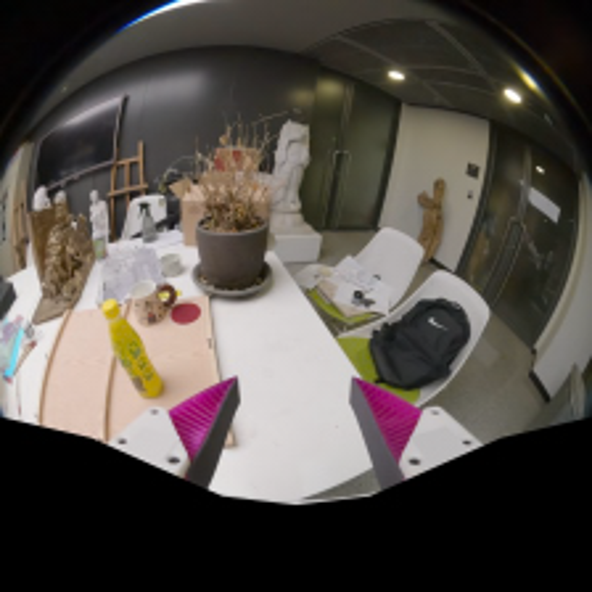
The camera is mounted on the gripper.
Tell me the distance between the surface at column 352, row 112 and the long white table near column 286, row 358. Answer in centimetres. I'd say 354.6 cm.
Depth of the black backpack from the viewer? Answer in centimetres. It's 81.9 cm away.
